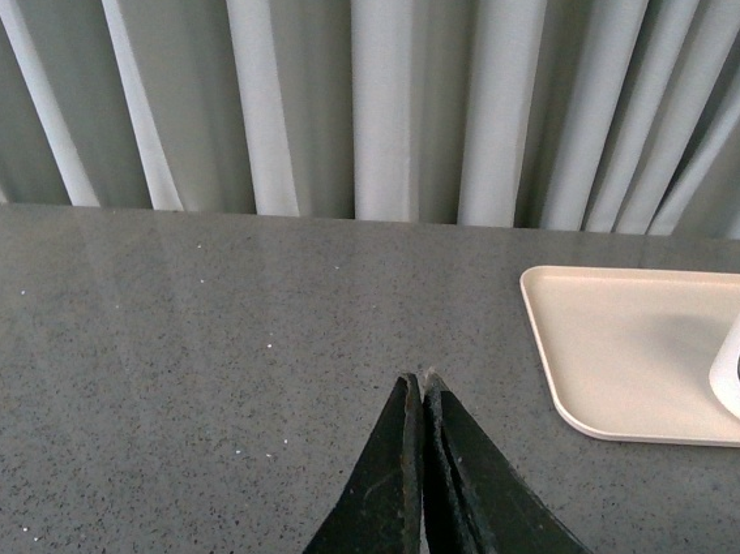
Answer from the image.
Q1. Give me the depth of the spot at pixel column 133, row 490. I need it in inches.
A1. 13.1 in

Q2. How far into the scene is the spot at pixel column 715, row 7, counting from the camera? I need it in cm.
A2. 47.8 cm

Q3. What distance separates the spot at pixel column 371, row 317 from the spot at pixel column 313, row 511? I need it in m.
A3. 0.204 m

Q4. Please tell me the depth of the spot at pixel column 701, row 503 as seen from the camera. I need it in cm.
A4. 33.0 cm

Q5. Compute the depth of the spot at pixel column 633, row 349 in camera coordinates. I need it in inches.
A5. 17.9 in

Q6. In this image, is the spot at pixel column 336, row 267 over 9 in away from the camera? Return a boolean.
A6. True

